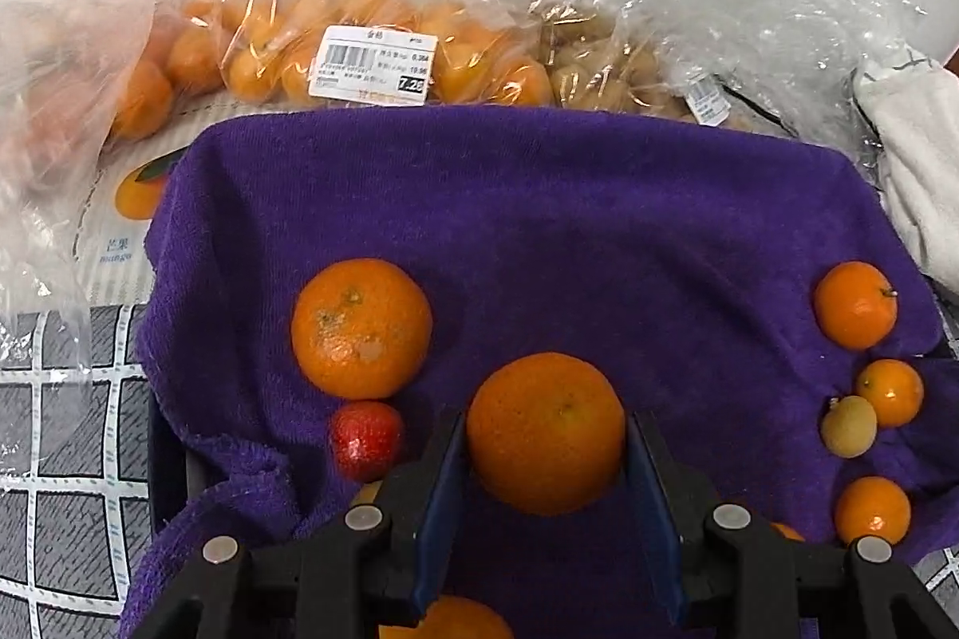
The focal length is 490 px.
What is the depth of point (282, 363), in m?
0.138
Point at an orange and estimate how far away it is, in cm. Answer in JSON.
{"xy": [361, 320], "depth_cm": 12.4}
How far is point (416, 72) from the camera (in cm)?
20.2
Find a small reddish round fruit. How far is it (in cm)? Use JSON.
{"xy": [857, 302], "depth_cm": 18.8}
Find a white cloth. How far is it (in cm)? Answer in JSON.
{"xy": [945, 155], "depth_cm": 24.8}
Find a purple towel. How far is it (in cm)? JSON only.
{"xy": [662, 252], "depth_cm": 20.6}
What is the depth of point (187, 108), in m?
0.193
